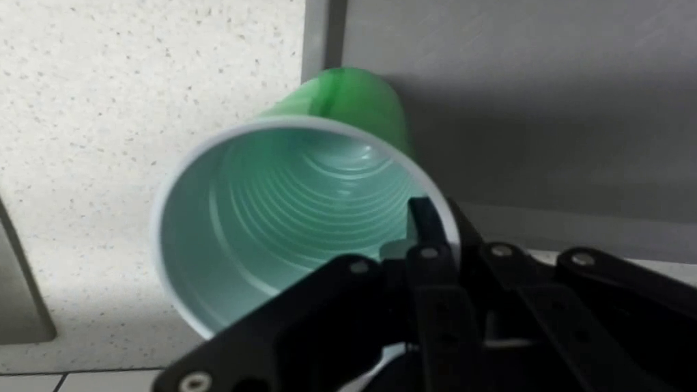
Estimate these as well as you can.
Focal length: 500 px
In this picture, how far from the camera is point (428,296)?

about 0.101 metres

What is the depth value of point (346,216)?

about 0.228 metres

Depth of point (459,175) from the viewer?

about 0.304 metres

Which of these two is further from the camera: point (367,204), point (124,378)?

point (124,378)

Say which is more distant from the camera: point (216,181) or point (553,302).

point (216,181)

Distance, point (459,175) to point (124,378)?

about 0.302 metres

